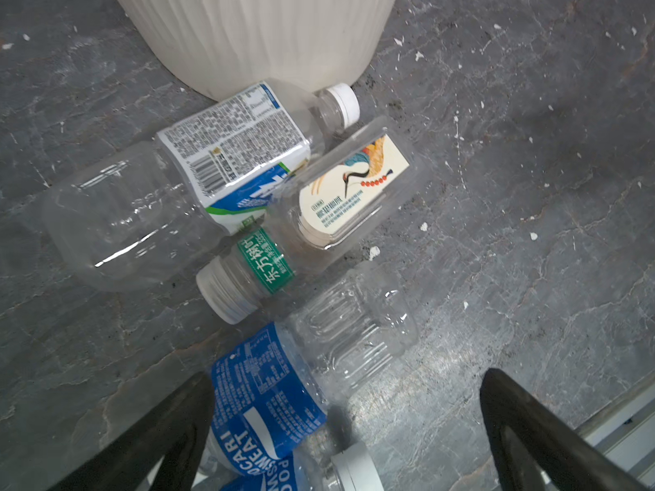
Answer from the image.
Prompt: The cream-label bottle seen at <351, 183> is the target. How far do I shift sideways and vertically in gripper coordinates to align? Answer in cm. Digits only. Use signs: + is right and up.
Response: [0.4, 3.6]

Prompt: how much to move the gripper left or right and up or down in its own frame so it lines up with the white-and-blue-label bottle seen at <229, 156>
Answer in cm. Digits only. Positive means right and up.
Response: [-6.7, 5.3]

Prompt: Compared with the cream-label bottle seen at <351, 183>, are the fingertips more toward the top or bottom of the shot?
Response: bottom

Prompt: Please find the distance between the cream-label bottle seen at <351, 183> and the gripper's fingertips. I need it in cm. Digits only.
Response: 11.4

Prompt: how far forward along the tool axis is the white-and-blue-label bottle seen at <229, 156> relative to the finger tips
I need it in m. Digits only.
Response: 0.101

